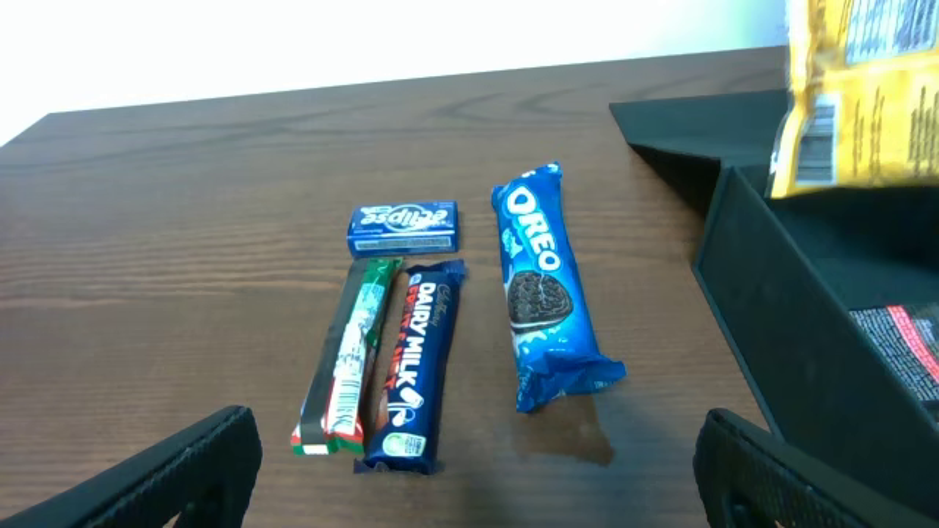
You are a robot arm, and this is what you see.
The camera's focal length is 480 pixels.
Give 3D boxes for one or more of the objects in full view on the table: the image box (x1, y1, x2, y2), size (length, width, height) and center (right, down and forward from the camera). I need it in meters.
1. blue Oreo cookie pack: [492, 163, 626, 412], [0.163, 0.053, 0.044], [0.045, 0.006, 0.291] m
2. green and black snack bar: [291, 258, 402, 456], [0.121, 0.036, 0.024], [-0.067, 0.048, 0.277] m

